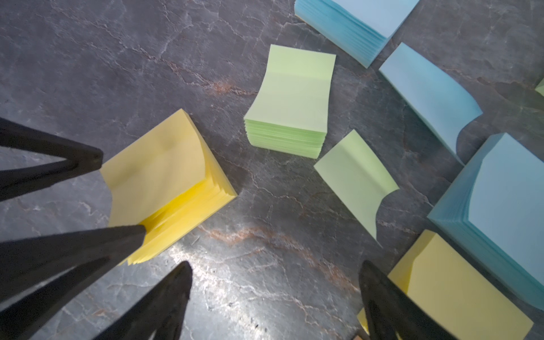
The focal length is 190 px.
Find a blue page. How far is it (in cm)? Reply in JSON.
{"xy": [446, 108], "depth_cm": 14.1}
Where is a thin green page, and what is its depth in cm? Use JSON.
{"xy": [350, 168], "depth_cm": 14.6}
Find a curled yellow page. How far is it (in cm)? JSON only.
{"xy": [439, 280], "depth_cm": 12.2}
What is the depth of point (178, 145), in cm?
12.9
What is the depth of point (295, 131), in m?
0.116
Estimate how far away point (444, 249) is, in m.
0.125
